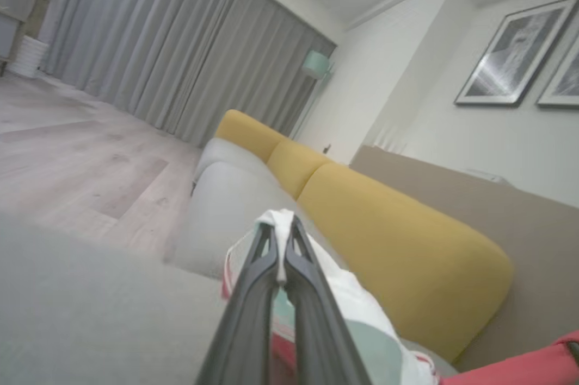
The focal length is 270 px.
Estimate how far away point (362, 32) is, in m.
2.987
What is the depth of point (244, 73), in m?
3.437
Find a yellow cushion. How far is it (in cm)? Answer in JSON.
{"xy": [435, 271], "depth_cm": 75.0}
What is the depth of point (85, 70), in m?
3.048
